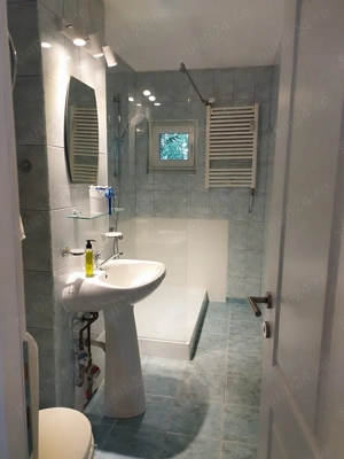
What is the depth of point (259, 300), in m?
1.009
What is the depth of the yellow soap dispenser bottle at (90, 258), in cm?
203.6
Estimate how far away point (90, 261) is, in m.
2.014
